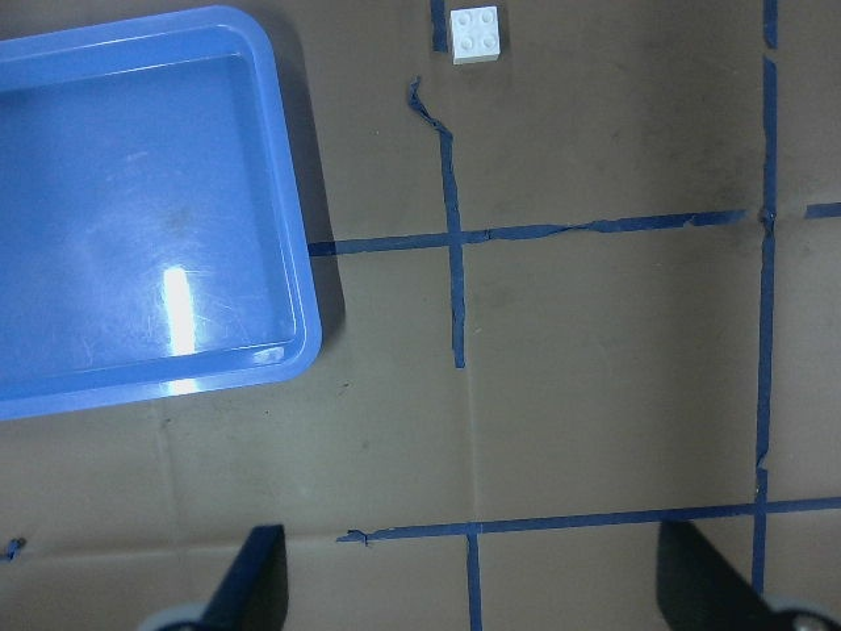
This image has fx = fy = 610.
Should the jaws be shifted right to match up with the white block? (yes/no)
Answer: Yes.
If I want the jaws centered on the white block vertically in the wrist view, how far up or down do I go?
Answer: Up 22.5cm.
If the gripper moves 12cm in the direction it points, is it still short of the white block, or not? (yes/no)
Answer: Yes.
